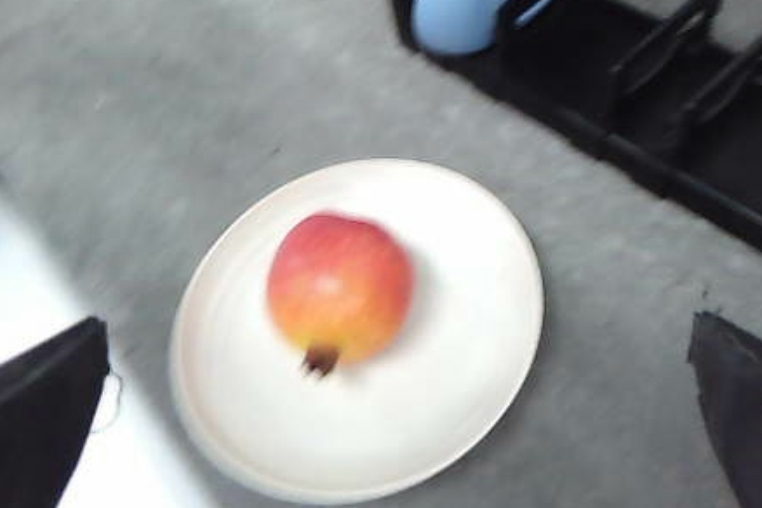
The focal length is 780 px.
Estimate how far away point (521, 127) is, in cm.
52.3
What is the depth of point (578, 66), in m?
0.537
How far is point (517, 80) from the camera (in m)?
0.517
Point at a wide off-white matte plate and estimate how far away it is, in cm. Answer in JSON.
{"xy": [472, 366], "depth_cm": 41.6}
